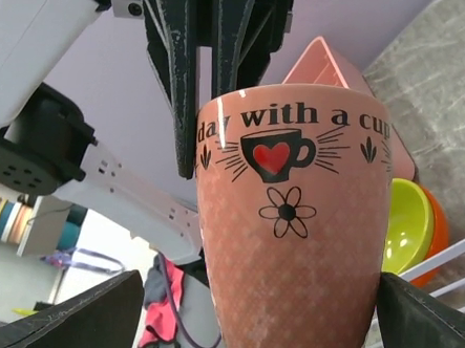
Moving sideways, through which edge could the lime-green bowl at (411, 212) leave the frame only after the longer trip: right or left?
left
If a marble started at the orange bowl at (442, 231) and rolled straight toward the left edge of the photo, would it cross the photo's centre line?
yes
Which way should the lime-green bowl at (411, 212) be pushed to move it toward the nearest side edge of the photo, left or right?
right
